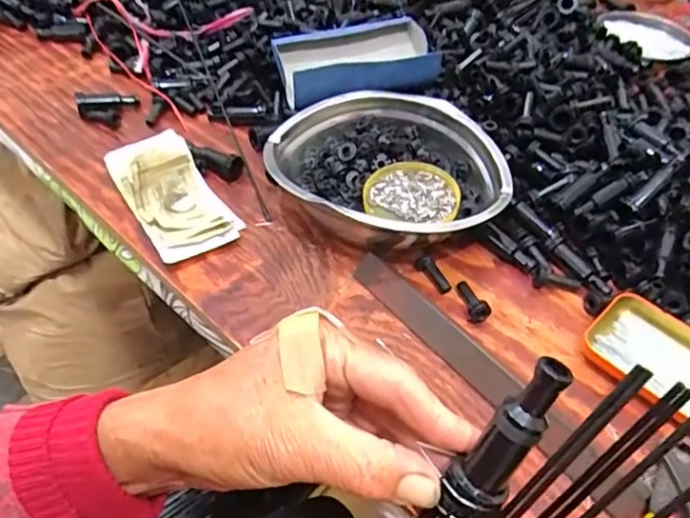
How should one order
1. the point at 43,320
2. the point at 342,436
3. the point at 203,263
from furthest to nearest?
the point at 43,320, the point at 203,263, the point at 342,436

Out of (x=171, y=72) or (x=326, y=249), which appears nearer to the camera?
(x=326, y=249)

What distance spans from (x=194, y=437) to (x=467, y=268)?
34.5 centimetres

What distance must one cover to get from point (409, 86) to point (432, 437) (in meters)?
0.480

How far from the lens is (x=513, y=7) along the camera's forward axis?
0.833 m

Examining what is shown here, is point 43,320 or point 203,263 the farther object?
point 43,320

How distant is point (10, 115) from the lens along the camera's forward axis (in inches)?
26.20

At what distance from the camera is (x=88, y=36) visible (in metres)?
0.761

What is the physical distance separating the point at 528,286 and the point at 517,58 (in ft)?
0.956

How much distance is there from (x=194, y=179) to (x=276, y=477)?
1.322ft

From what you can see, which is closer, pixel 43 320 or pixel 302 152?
pixel 302 152

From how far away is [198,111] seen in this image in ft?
2.235

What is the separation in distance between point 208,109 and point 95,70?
0.182 m

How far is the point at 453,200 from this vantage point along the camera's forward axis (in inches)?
21.02

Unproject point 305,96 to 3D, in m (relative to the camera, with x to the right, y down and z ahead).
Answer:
(-0.041, -0.165, 0.605)

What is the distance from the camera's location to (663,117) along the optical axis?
2.035 feet

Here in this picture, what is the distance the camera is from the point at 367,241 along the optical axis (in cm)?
51.9

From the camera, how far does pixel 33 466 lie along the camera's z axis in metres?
0.257

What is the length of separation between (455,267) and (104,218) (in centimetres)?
32.9

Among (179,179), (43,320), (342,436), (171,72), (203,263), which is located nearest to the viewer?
(342,436)

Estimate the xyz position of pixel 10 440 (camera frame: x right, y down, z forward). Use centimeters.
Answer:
(-14.8, 8.0, 26.3)

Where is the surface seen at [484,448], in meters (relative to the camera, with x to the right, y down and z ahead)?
(0.053, 0.072, 0.226)

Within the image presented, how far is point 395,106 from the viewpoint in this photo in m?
0.618
